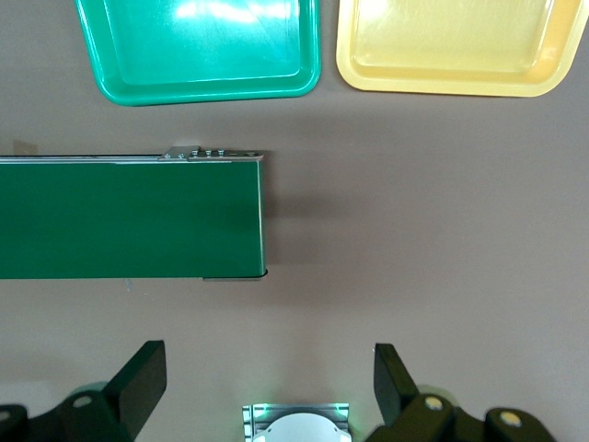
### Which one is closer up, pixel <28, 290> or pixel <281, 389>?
pixel <28, 290>

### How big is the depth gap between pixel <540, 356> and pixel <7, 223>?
20.0 cm

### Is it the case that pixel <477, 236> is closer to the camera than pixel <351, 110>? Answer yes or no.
no

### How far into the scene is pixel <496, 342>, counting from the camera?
59.7 cm

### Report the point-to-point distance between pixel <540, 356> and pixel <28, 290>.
85.0 cm

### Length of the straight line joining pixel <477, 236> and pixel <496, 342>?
21.6 cm

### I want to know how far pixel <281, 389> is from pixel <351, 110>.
49.1 cm

